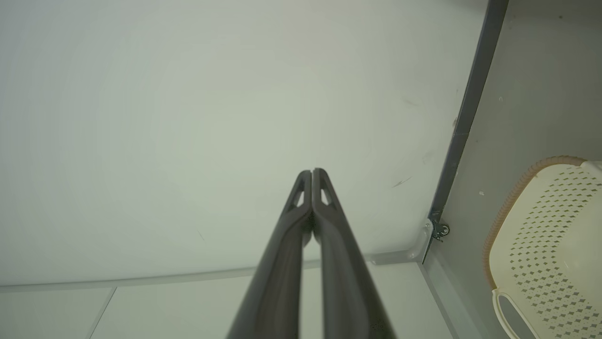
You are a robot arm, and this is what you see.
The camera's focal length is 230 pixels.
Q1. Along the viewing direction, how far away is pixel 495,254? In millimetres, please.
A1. 424 millimetres.

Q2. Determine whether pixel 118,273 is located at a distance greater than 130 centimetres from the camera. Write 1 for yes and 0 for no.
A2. 0

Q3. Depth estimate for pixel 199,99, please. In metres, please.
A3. 0.520 metres.

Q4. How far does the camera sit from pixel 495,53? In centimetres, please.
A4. 50.7 centimetres.

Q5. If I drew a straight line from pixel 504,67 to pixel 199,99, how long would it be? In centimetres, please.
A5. 67.1 centimetres.

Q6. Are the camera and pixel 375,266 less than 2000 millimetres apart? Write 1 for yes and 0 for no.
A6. 1

